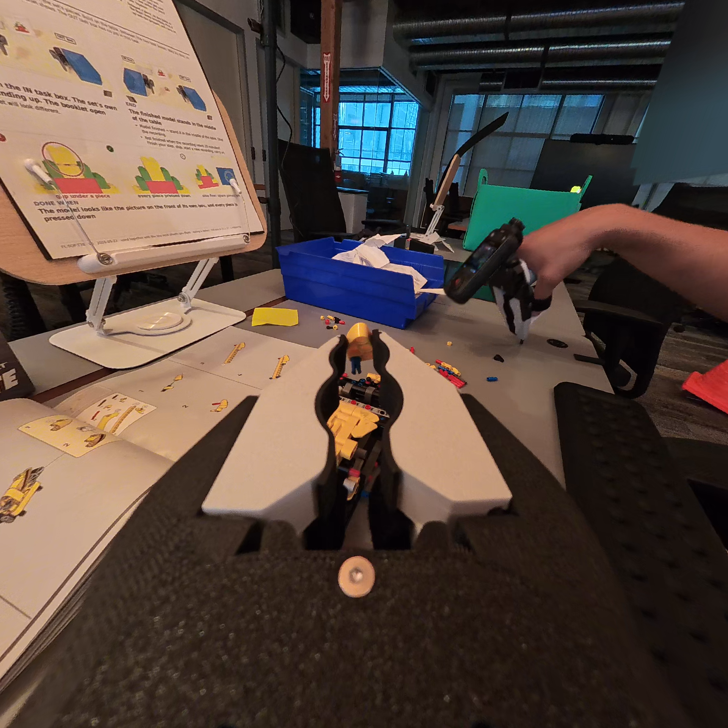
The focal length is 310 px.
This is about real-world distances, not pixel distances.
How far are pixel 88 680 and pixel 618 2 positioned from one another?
6.193 meters

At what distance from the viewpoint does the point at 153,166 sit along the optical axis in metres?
0.365

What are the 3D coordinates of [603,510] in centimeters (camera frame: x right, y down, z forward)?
(18.7, 11.5, 23.8)

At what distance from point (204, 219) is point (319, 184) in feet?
4.112

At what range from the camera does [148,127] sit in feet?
1.192

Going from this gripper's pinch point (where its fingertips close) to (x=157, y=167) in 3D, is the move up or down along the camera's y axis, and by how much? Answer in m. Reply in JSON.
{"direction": "up", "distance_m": 0.224}

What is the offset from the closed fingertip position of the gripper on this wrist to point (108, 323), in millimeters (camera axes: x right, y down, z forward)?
(-390, -47, 314)

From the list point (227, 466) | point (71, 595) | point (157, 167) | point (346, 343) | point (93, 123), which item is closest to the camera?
point (227, 466)

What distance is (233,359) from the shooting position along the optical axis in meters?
0.416

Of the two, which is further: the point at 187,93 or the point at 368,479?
the point at 187,93

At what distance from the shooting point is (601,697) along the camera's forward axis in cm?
3.9

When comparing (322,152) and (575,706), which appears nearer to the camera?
(575,706)

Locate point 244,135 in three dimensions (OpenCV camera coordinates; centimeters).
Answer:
(-165.4, -316.9, 423.6)

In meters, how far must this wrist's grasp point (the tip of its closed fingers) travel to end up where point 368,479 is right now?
0.159

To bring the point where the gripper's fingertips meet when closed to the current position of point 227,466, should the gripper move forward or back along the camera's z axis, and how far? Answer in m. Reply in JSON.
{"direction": "back", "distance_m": 0.080}

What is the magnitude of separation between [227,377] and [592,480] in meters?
0.393

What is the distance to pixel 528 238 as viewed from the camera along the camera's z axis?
0.424 meters

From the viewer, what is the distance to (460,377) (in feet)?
1.410

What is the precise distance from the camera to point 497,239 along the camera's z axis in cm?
41.4

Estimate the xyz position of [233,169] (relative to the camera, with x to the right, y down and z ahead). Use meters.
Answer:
(-0.198, -0.295, 0.463)

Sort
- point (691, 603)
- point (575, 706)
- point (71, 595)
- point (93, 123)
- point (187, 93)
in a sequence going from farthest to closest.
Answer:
point (187, 93) > point (93, 123) > point (691, 603) > point (71, 595) > point (575, 706)

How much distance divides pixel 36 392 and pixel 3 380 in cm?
3.4

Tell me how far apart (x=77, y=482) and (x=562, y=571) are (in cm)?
27.6

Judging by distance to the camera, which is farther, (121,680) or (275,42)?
(275,42)

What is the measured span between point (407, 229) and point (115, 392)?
120.8 cm

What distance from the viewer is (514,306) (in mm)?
470

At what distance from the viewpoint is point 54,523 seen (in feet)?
0.610
